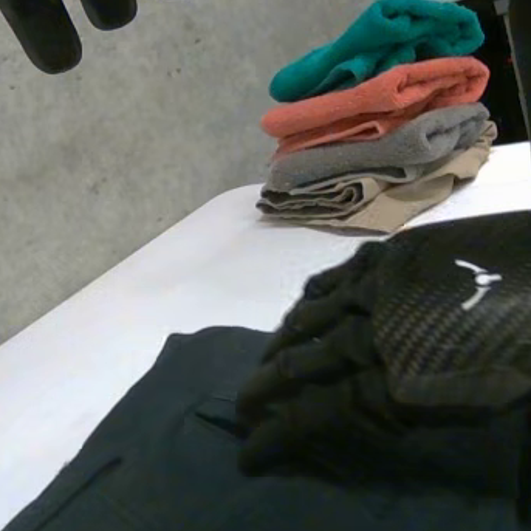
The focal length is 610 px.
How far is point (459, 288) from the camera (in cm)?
23.3
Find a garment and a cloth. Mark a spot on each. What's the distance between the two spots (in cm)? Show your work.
Garment: at (443, 130), depth ≈ 60.8 cm
Cloth: at (384, 102), depth ≈ 58.5 cm
Difference in the image plane ≈ 6.7 cm
Depth difference = 60.8 - 58.5 = 2.3 cm
Total distance = √(difference in the image plane² + depth difference²) = √(6.7² + 2.3²) = 7.1 cm
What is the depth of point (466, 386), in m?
0.21
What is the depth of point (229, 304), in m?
0.57
